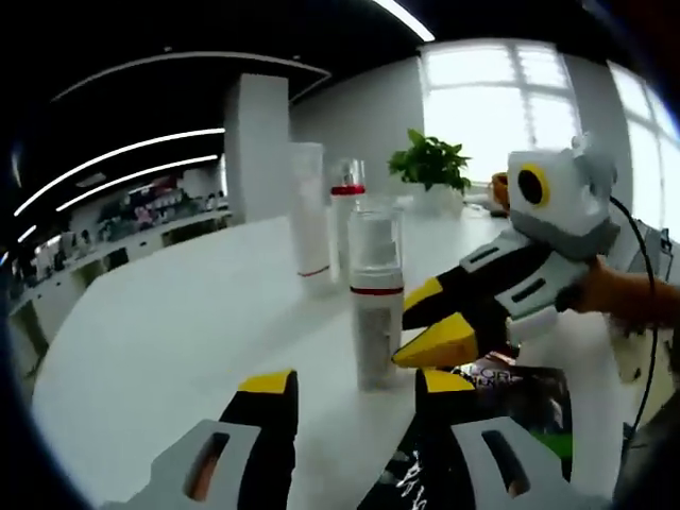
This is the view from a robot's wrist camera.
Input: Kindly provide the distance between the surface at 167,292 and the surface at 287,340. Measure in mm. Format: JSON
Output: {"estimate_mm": 287}
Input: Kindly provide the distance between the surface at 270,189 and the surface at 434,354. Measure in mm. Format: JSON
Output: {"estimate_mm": 2880}
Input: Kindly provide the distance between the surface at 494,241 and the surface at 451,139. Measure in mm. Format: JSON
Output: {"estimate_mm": 2353}
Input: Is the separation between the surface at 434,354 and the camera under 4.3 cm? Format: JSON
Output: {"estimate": false}
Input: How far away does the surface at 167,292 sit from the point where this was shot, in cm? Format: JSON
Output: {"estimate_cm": 30.1}
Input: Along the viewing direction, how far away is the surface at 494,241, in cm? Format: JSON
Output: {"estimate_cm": 15.0}
